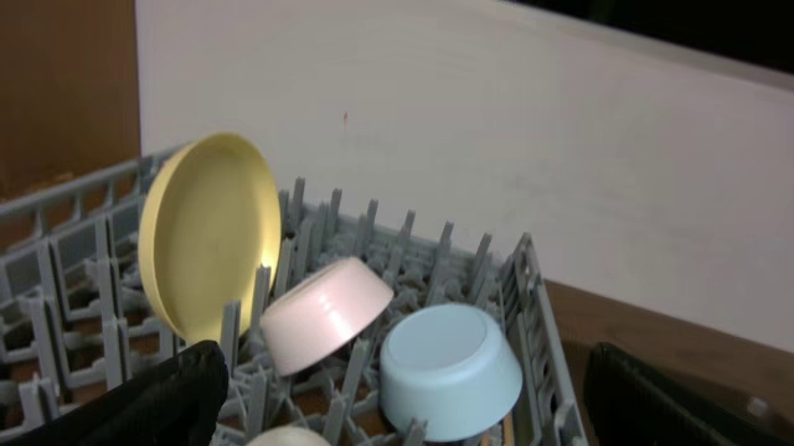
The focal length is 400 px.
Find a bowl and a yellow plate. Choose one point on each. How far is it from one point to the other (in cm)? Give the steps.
Bowl: at (450, 369), depth ~ 28.8 cm
Yellow plate: at (211, 218), depth ~ 36.2 cm
Offset in the image plane ~ 23.4 cm
Depth offset = 36.2 - 28.8 = 7.4 cm
Straight-line distance = sqrt(offset in the image plane**2 + depth offset**2) = sqrt(23.4**2 + 7.4**2) = 24.5 cm
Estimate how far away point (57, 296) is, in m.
0.35
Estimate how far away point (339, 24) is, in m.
0.58
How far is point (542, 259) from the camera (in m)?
0.66
